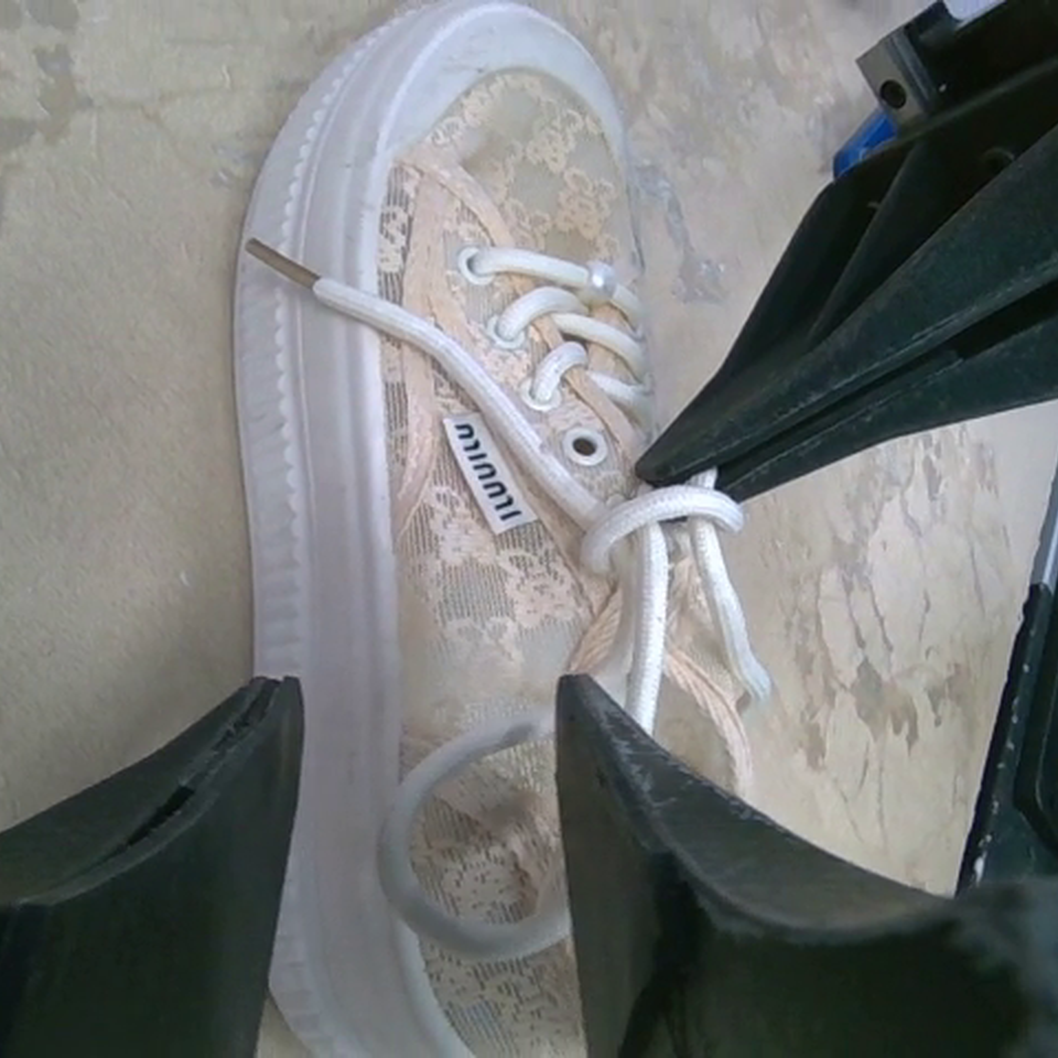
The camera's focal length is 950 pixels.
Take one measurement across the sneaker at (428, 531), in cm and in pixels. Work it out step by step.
True size ≈ 9.7 cm
Endpoints: (255, 542), (739, 514)
Size in pixels = sqrt((739 - 255)^2 + (542 - 514)^2) = 485 px
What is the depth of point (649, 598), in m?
0.164
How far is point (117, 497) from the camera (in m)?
0.189
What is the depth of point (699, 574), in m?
0.179
